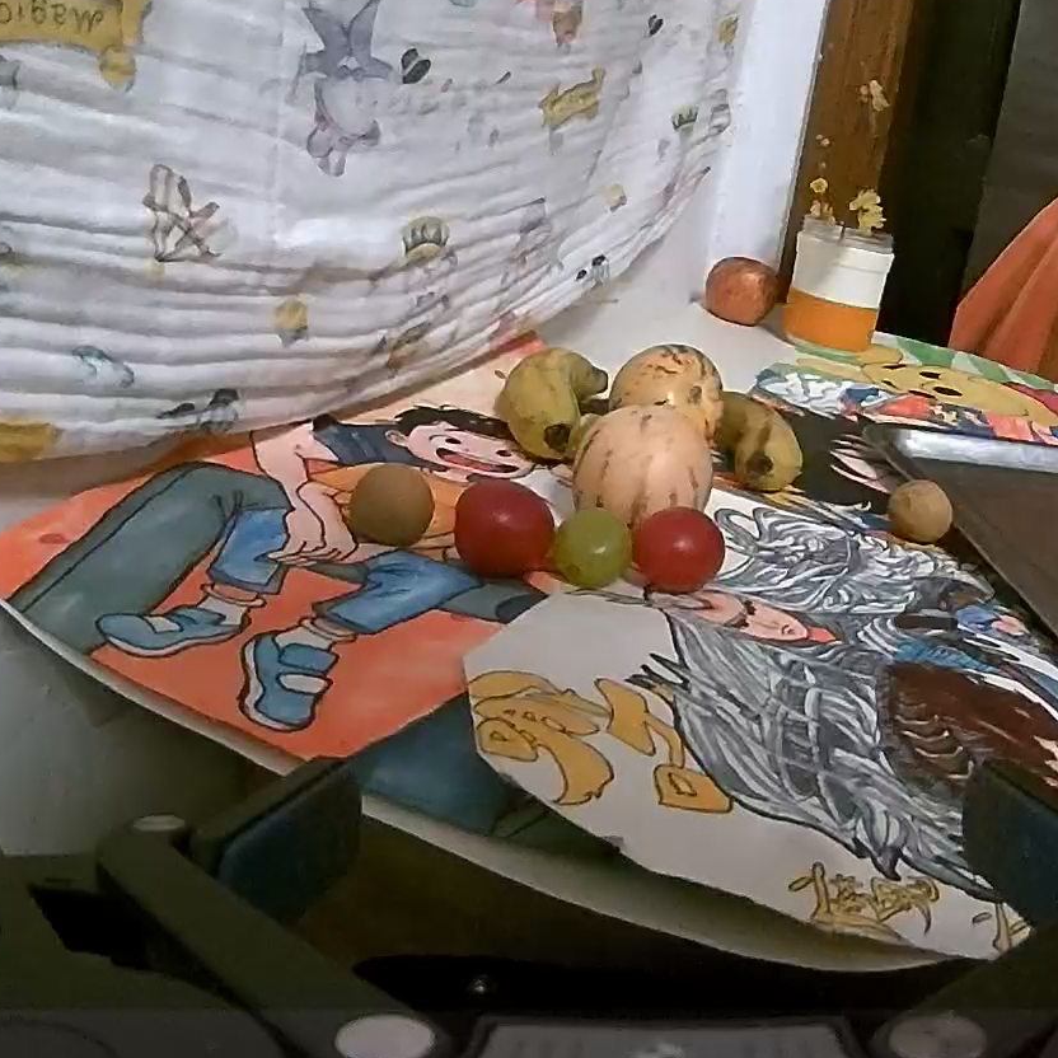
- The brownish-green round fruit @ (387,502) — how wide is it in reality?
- around 2.8 centimetres
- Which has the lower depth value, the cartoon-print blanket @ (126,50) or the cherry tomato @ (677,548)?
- the cartoon-print blanket
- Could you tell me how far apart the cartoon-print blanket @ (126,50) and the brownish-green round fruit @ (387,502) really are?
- around 16.4 centimetres
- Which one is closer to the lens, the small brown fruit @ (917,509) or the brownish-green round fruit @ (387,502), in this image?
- the brownish-green round fruit
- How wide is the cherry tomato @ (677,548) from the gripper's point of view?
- around 3.0 centimetres
